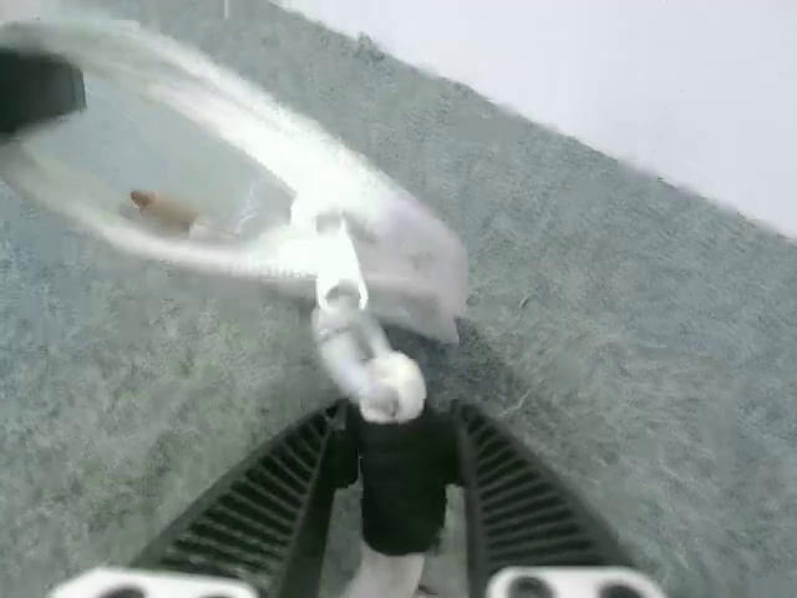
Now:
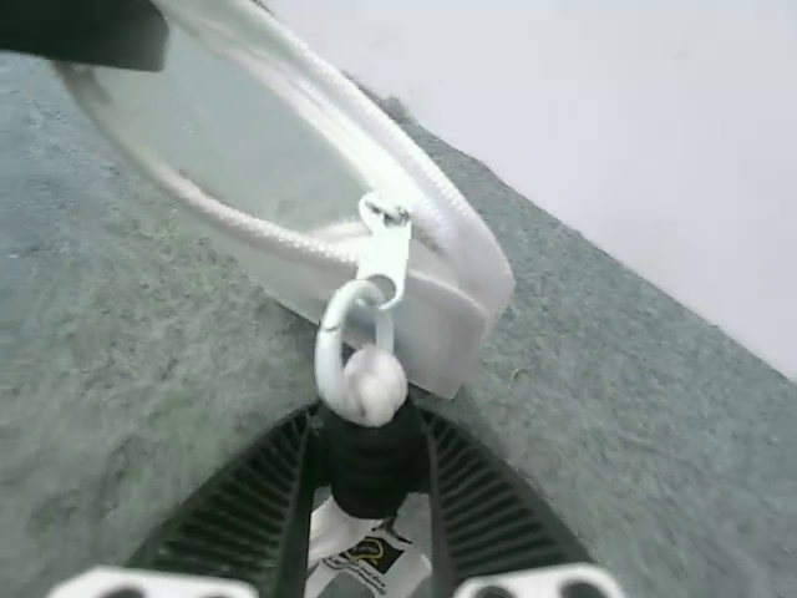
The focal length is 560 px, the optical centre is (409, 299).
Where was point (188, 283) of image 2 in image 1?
[190, 275]
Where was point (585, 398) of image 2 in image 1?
[598, 312]
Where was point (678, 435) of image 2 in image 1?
[699, 331]
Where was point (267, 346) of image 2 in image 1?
[274, 327]
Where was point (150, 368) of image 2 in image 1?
[170, 364]
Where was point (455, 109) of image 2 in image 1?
[425, 29]
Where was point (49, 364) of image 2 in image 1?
[79, 379]
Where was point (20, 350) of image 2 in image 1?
[51, 372]
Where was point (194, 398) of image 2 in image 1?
[216, 385]
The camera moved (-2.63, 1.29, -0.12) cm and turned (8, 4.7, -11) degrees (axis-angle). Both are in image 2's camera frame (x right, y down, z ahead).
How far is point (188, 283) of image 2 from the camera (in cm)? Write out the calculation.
Same point in image 1: (190, 275)
Lens distortion: small
With the camera's turn undone = (190, 275) rotated by (-8, -4.7, 11) degrees = (137, 306)
Shift in x = 137 - 188 = -51 px
Pixels from centre = 137 - 409 = -272 px
Depth = (focal length × move right - pixels from centre × move ahead) / shift = (560 × (-2.63) - (-272) × (-0.12)) / (-51) = (-1472.8 - 32.64) / (-51) = -1505.44 / (-51) = 29.5 cm
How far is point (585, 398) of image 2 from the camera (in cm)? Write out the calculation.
Same point in image 1: (598, 312)
Lens distortion: small
With the camera's turn undone = (598, 312) rotated by (-8, -4.7, 11) degrees = (538, 421)
Shift in x = 538 - 585 = -47 px
Pixels from centre = 538 - 409 = 129 px
Depth = (focal length × move right - pixels from centre × move ahead) / shift = (560 × (-2.63) - 129 × (-0.12)) / (-47) = (-1472.8 - (-15.48)) / (-47) = -1457.32 / (-47) = 31.0 cm
